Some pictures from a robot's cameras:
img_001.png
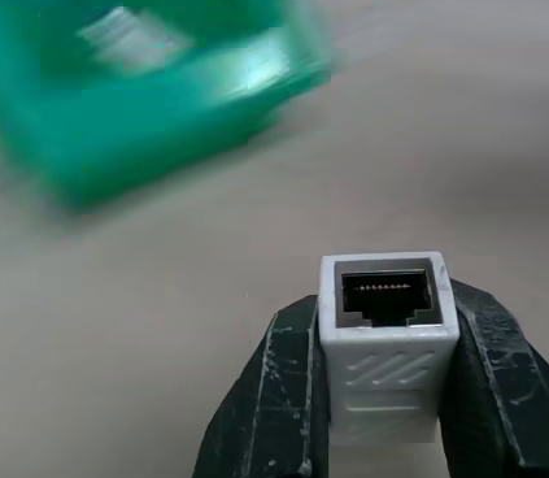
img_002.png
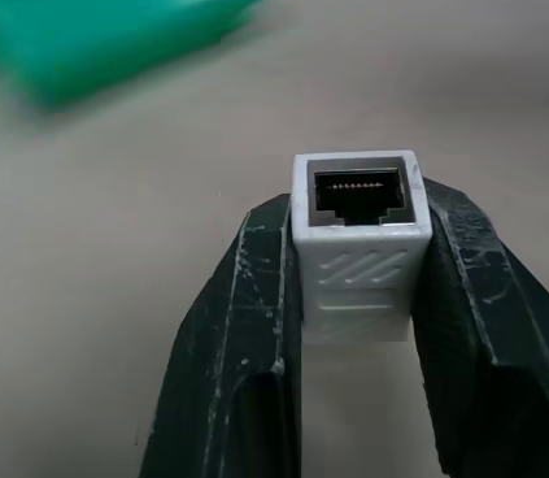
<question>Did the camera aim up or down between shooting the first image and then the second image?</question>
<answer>down</answer>
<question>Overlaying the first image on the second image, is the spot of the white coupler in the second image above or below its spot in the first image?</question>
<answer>above</answer>
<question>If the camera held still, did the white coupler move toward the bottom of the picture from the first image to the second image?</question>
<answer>no</answer>
